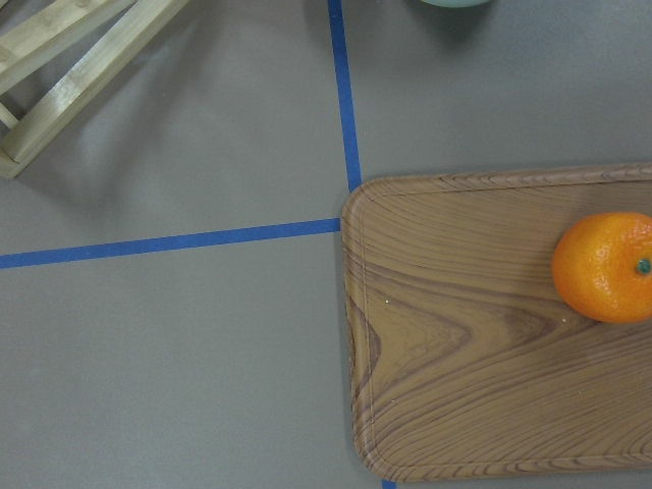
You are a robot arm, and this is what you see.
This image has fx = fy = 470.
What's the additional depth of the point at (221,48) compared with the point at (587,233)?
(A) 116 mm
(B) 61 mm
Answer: B
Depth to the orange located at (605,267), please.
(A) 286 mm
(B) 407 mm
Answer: A
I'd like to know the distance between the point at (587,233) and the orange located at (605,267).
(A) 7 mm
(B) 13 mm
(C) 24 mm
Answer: C
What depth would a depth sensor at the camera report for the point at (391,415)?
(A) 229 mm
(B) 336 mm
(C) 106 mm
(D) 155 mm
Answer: B
